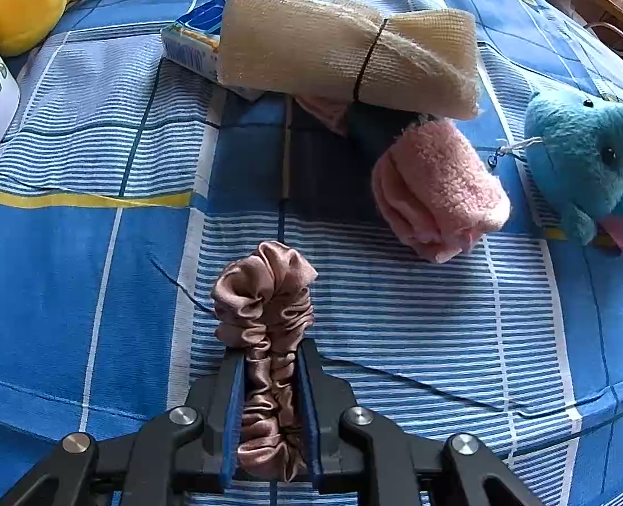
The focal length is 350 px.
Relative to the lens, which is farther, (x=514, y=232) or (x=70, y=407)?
(x=514, y=232)

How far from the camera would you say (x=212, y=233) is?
13.7 cm

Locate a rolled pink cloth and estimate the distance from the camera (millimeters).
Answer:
(440, 191), 120 millimeters

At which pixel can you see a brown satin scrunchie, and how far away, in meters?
(267, 314), 0.110 meters

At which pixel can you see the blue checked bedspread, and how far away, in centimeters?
(50, 285), 11.9 centimeters

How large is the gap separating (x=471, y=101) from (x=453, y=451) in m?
0.112

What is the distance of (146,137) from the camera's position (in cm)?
15.6

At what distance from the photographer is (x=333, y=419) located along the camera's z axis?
79mm

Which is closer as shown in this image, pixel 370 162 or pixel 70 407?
pixel 70 407

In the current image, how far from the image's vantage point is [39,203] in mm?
133

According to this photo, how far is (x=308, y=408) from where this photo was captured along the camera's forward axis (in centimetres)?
8.4

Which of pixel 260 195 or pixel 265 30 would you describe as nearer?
pixel 265 30

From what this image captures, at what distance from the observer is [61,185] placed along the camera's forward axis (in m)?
0.138

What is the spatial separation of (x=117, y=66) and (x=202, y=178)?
11.6 cm

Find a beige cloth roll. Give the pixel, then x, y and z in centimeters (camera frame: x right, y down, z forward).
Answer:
(335,49), at (1.1, -7.7, 11.7)

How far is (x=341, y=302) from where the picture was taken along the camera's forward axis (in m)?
0.132

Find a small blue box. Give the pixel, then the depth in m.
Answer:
(192, 40), 0.154 m

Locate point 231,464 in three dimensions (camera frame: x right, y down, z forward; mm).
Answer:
(-17, 49, 69)

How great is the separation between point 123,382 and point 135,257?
5.1 cm

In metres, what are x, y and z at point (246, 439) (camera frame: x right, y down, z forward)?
(-0.020, 0.060, 0.100)

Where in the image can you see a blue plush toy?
(586, 166)

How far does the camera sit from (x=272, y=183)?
15.0cm

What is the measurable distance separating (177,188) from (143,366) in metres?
0.077
